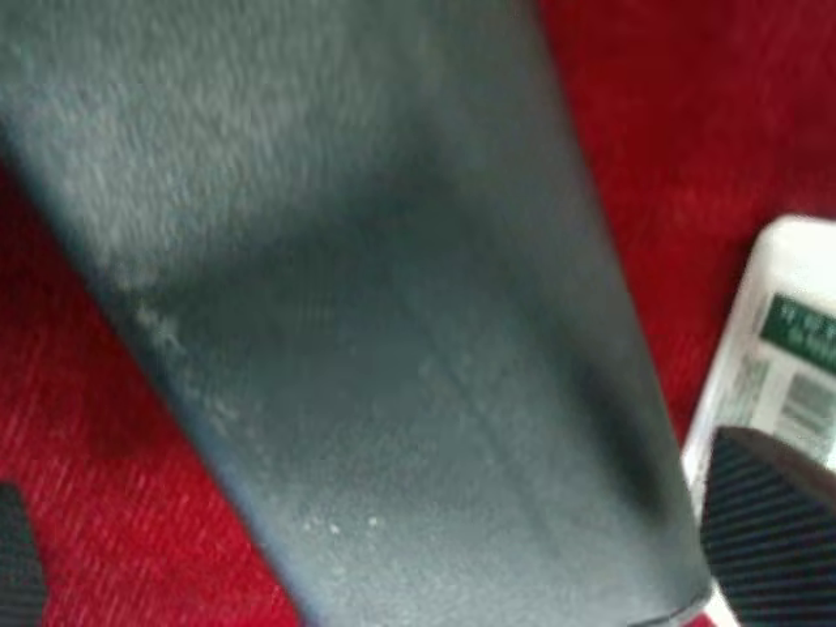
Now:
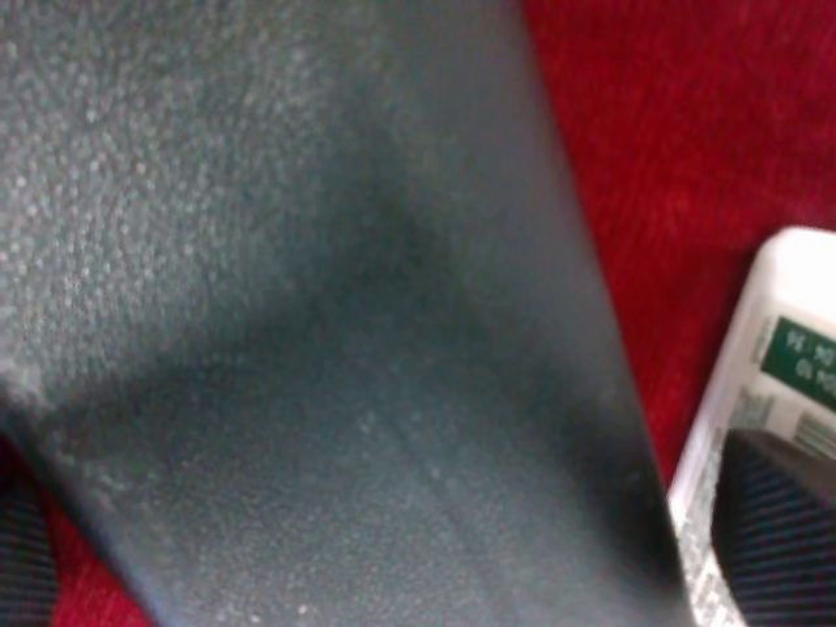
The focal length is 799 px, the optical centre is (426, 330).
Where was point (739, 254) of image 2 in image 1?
[741, 239]
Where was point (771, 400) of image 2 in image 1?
[768, 363]
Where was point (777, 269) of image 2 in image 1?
[776, 252]
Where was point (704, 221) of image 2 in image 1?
[708, 211]
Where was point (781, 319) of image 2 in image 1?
[776, 294]
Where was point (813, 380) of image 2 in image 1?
[803, 344]
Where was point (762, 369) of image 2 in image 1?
[760, 336]
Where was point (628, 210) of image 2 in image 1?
[641, 204]
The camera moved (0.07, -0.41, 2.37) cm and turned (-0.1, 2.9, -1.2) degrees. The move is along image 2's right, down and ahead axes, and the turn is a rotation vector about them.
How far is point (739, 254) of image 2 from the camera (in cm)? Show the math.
In image 1: (741, 239)
Lens distortion: small
Without the rotation = (741, 239) rotated by (0.1, -2.9, 1.2) degrees = (697, 245)
Shift in x = 697 - 739 = -42 px
Pixels from centre = 697 - 426 = 271 px
Depth = (focal length * move right - pixels from centre * move ahead) / shift = (799 * 0.07 - 271 * 2.37) / (-42) = (55.93 - 642.27) / (-42) = -586.34 / (-42) = 14.0 cm
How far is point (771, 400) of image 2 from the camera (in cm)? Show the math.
In image 1: (768, 363)
Lens distortion: small
Without the rotation = (768, 363) rotated by (0.1, -2.9, 1.2) degrees = (720, 368)
Shift in x = 720 - 771 = -51 px
Pixels from centre = 720 - 426 = 294 px
Depth = (focal length * move right - pixels from centre * move ahead) / shift = (799 * 0.07 - 294 * 2.37) / (-51) = (55.93 - 696.78) / (-51) = -640.85 / (-51) = 12.6 cm
